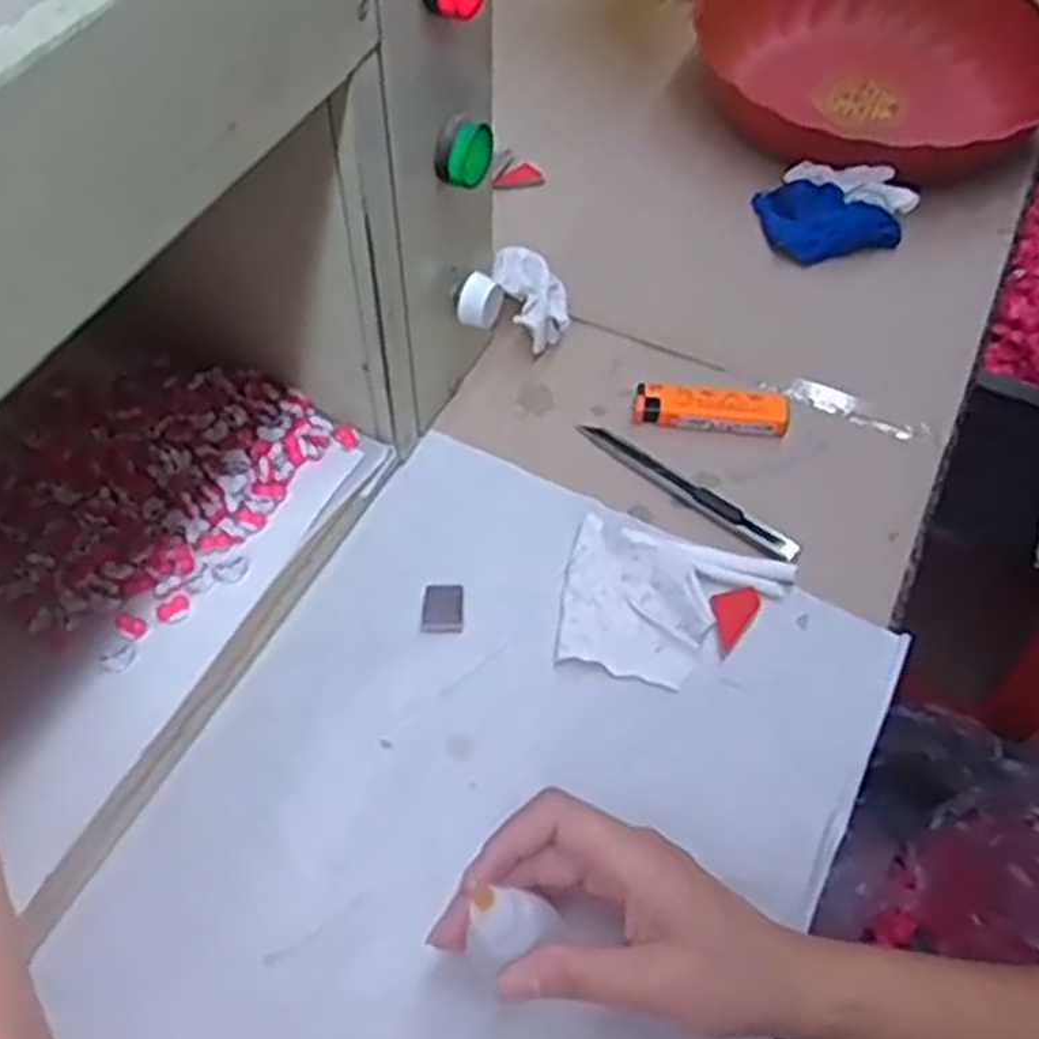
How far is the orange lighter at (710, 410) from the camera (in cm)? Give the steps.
Opposite edges: (633, 404), (789, 417)
True size parallel to the image plane ≈ 8.4 cm
Size in pixels = sqrt((789 - 633)^2 + (417 - 404)^2) = 157 px
Focal length ≈ 1020 px
Distance from the camera = focal length * true size / size in pixels = 1020 * 8.4 / 157 = 54.6 cm
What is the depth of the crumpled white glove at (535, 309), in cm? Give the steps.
Opposite edges: (501, 248), (557, 342)
True size parallel to the image plane ≈ 6.2 cm
Size in pixels = sqrt((557 - 501)^2 + (342 - 248)^2) = 109 px
Distance from the camera = focal length * true size / size in pixels = 1020 * 6.2 / 109 = 58.0 cm
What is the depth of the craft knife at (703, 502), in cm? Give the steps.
Opposite edges: (577, 427), (798, 558)
True size parallel to the image plane ≈ 13.1 cm
Size in pixels = sqrt((798 - 577)^2 + (558 - 427)^2) = 257 px
Distance from the camera = focal length * true size / size in pixels = 1020 * 13.1 / 257 = 52.0 cm
